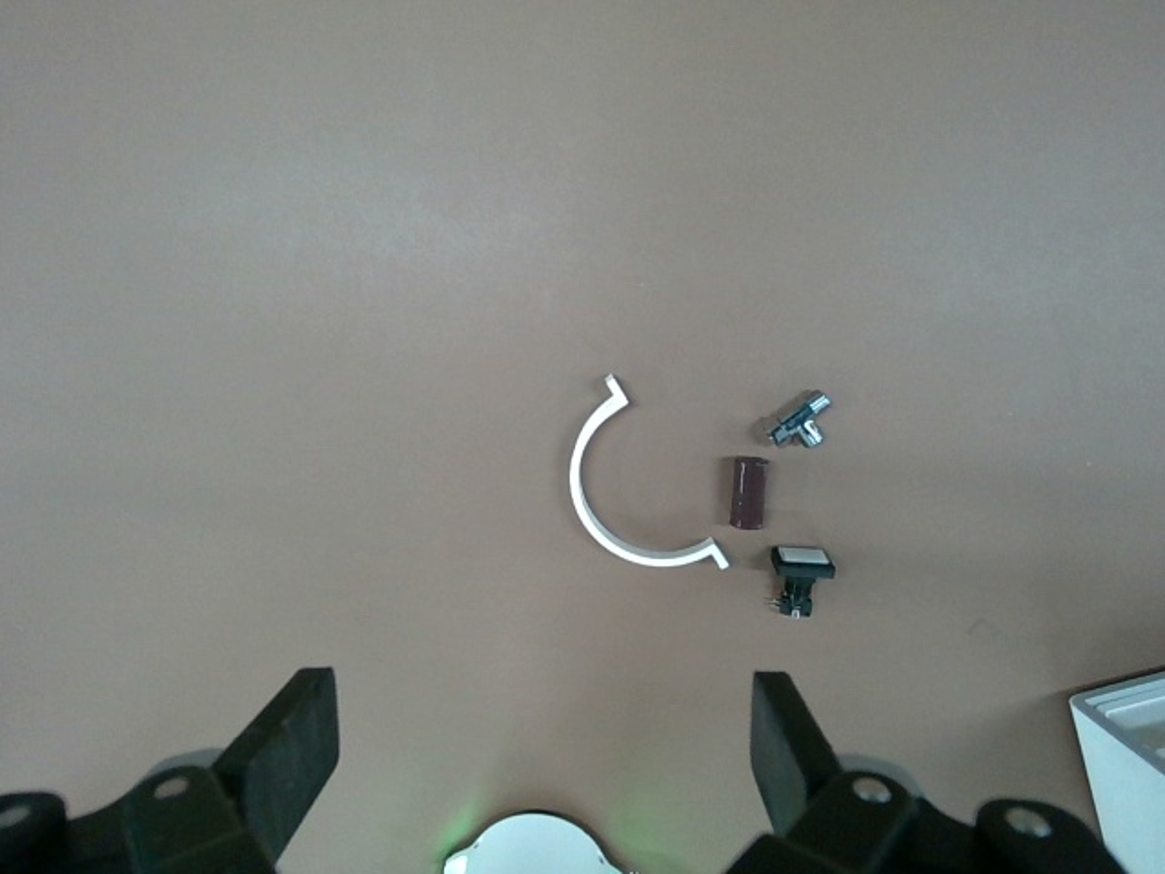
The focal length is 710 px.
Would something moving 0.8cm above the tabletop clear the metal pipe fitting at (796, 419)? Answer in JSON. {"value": false}
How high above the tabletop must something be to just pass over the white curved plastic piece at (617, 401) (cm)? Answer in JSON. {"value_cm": 2.3}
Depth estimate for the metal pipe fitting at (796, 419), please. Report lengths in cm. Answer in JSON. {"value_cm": 60.9}
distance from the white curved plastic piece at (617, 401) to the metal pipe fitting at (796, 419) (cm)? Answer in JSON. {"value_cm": 15.5}
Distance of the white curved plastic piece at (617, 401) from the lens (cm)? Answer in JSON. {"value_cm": 61.2}
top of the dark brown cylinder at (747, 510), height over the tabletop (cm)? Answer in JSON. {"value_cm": 2.6}
